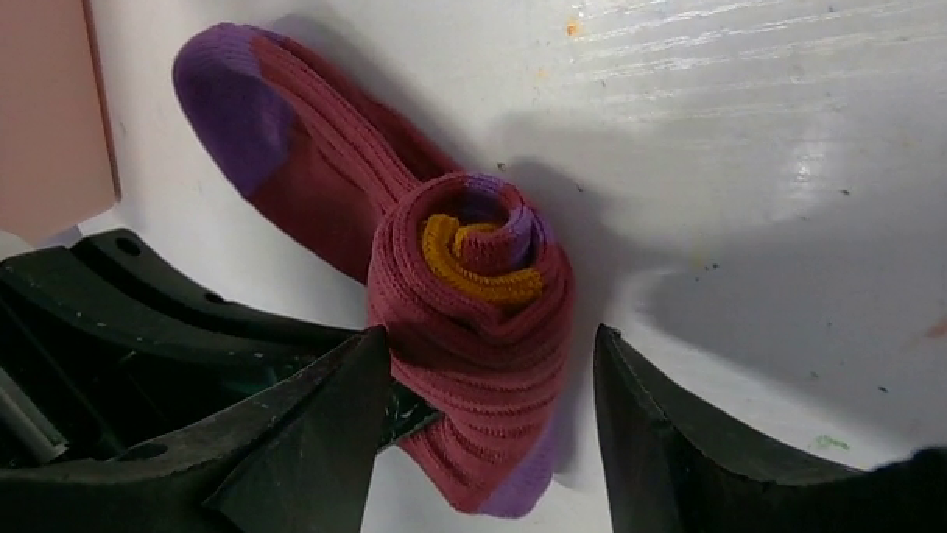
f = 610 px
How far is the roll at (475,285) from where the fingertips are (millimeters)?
roughly 17 mm
